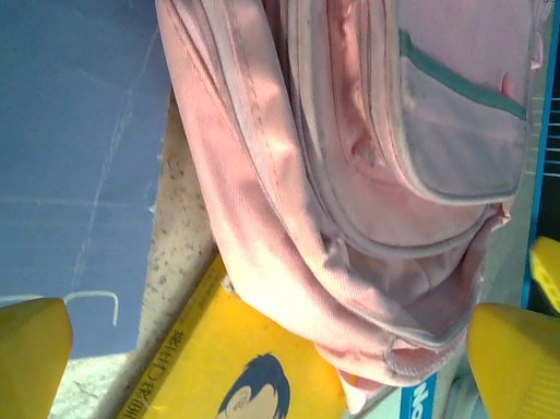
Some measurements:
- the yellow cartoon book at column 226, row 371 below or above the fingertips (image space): below
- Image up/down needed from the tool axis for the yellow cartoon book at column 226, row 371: down
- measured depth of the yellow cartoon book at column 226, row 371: 190 mm
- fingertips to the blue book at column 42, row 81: 104 mm
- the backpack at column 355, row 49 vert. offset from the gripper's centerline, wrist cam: 41 mm up
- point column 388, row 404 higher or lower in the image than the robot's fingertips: lower
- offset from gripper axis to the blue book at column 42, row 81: 73 mm left; 36 mm up
